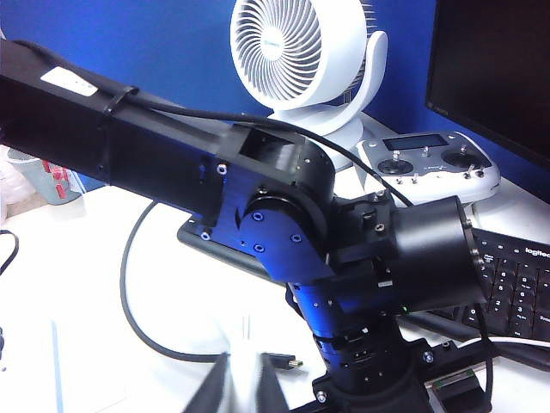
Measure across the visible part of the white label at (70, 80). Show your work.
Real size ≈ 2.8 cm
Endpoints: (47, 72), (97, 90)
Apparent size = √((97 - 47)² + (90 - 72)²) = 53 px
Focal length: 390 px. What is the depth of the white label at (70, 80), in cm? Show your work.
Distance = focal length × real size / apparent size = 390 × 2.8 / 53 = 20.6 cm
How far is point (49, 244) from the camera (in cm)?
60.6
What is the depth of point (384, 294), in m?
0.222
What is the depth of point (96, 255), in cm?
57.5
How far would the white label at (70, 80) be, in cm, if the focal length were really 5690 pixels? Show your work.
Distance = focal length × real size / apparent size = 5690 × 2.8 / 53 = 300.6 cm
